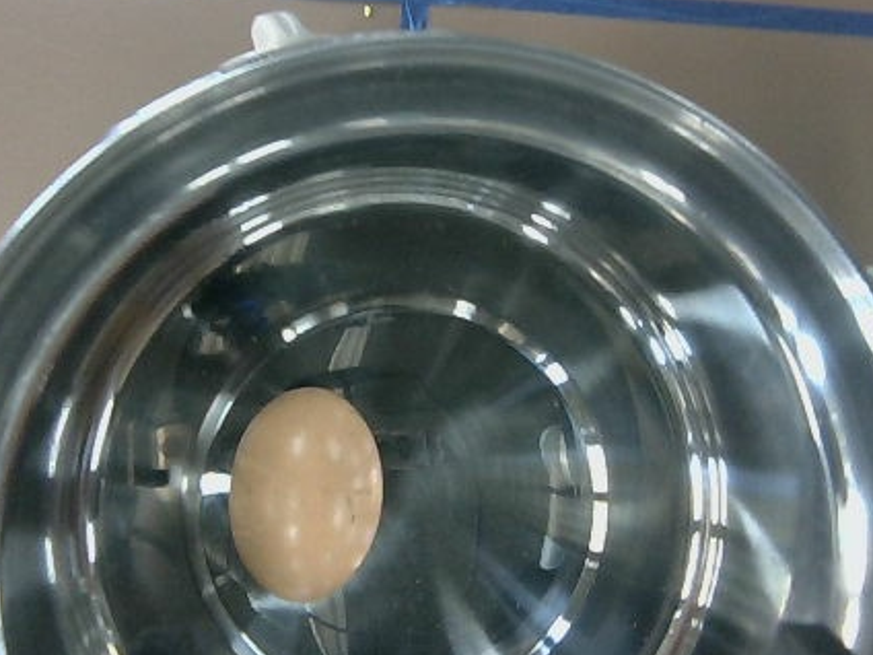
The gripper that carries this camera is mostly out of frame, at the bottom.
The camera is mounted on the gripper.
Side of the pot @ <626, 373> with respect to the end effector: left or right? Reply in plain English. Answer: In this image, the pot @ <626, 373> sits on the gripper's right.
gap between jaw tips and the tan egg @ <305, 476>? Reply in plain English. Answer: The distance from the fingertips to the tan egg @ <305, 476> is 5.0 inches.
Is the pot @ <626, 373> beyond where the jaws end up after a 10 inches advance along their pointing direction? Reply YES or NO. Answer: NO
